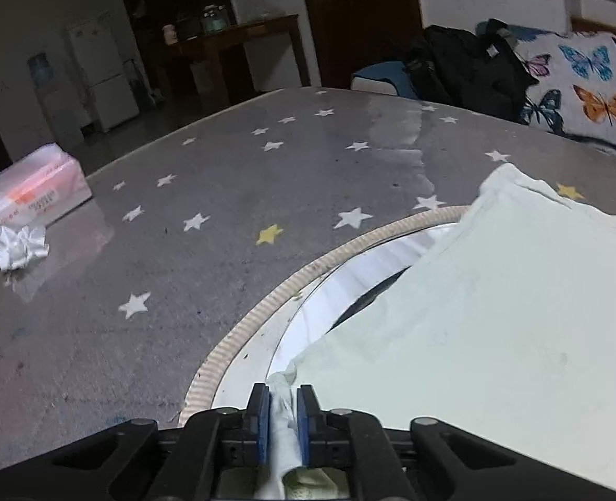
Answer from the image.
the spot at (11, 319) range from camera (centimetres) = 26.0
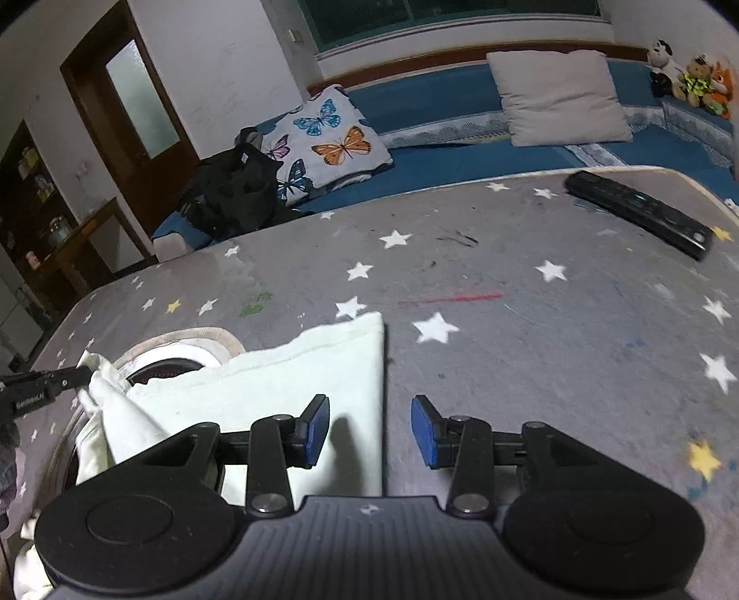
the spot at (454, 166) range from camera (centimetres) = 124.1
